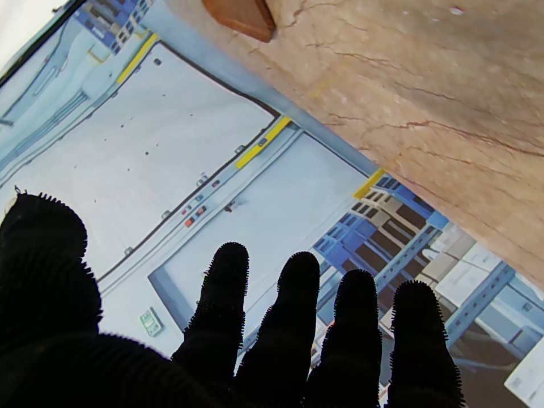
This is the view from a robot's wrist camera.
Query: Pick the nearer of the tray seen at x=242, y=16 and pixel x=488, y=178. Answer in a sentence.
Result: Looking at the tray seen at x=242, y=16 and pixel x=488, y=178, the camera sits closer to pixel x=488, y=178.
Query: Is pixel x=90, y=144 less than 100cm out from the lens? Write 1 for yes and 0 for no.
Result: 1
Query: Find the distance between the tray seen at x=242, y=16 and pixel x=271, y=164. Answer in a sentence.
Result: A string stretched from the tray seen at x=242, y=16 to pixel x=271, y=164 would measure 23.6cm.
